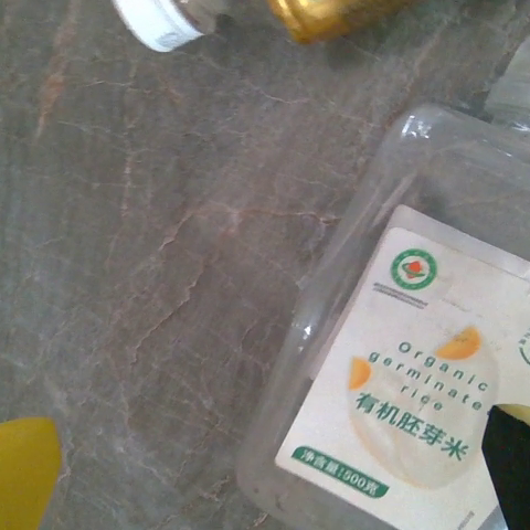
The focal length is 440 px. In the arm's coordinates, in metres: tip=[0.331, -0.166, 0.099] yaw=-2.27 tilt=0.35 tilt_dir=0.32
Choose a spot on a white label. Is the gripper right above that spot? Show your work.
White label: at (435, 375)
Going straight down, the gripper lands at: (307, 352)
Error right in the picture ≈ 0.035 m
Error up in the picture ≈ -0.002 m
Picture right, in the arm's axes = (cos(yaw), sin(yaw)) = (cos(-2.27), sin(-2.27)) = (-0.644, -0.765)
Picture up, in the arm's axes = (-sin(yaw), cos(yaw)) = (0.765, -0.644)
Move = error right × picture right + error up × picture up = 0.035 × (-0.644, -0.765) + (-0.002) × (0.765, -0.644) = (-0.024, -0.025) m
New position = tip + move = (0.331, -0.166) + (-0.024, -0.025) = (0.307, -0.191) m
Length of the move = √((-0.024)² + (-0.025)²) = 0.035 m
Lined up (within 0.02 m)? 0.035 ≥ 0.02, so no
